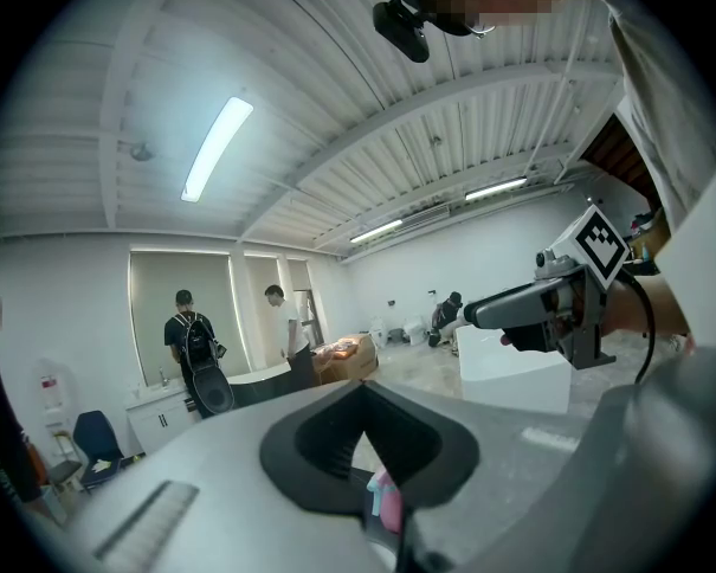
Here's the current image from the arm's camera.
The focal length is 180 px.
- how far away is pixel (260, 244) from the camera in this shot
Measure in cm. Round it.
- 308 centimeters.
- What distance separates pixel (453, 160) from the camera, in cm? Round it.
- 207 centimeters.
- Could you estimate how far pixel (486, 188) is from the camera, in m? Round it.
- 2.29 meters.
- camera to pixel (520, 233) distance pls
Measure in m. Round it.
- 2.99 meters.
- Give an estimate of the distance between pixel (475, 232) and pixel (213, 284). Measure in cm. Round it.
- 512 centimeters.
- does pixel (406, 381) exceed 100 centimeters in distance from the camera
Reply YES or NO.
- YES.
